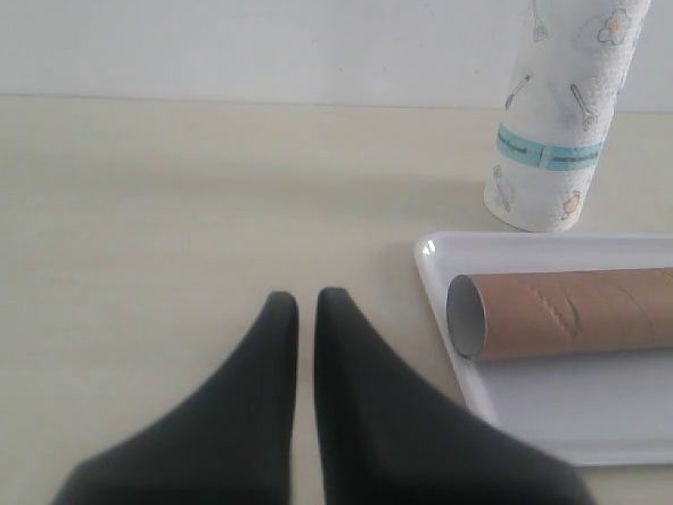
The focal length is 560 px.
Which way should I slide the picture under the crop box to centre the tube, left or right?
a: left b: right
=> a: left
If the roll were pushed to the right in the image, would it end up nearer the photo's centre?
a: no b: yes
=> a: no
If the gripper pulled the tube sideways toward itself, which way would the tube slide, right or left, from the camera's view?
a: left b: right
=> a: left
